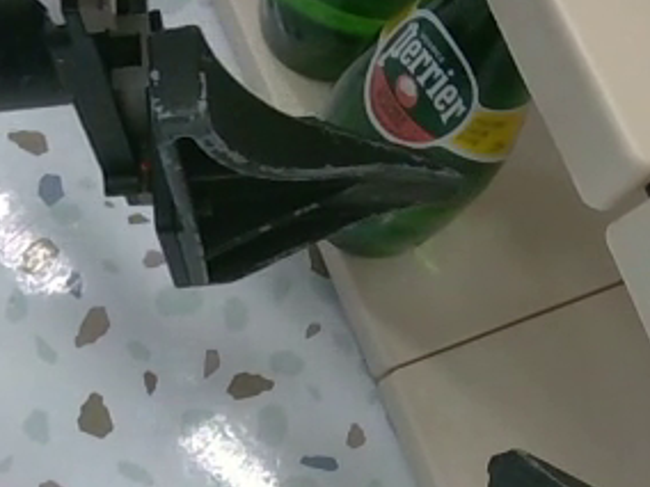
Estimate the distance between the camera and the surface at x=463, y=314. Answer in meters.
Approx. 0.398 meters.

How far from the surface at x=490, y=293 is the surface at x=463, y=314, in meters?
Approx. 0.016 meters.

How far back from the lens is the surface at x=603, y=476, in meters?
Approx. 0.384 meters.

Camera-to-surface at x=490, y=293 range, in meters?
Approx. 0.403 meters.

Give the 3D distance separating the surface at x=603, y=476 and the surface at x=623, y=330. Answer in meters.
Approx. 0.066 meters.

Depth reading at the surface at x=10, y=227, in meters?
Approx. 0.402 meters.

